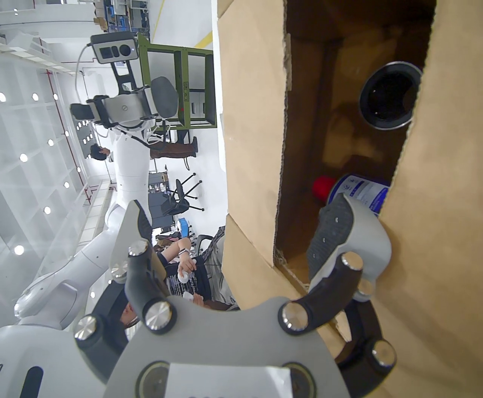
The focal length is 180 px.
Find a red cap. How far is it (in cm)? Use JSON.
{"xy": [322, 186], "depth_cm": 23.9}
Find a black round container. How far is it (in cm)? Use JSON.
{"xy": [390, 95], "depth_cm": 16.4}
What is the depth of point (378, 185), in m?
0.176
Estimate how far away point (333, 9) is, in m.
0.141
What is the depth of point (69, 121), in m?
5.271
